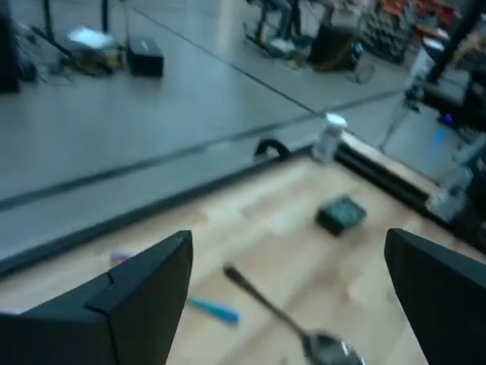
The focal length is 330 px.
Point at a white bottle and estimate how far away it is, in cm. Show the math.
Pixel: (325, 146)
Endpoints: (320, 160), (339, 115)
Size in pixels = √((339 − 320)² + (160 − 115)²) = 49 px
Real size ≈ 10.9 cm
Depth = focal length × real size ÷ size in pixels = 330 × 10.9 ÷ 49 = 73.4 cm
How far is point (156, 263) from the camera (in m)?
0.08
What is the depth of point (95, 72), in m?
2.90
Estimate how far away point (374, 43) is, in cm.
571.0
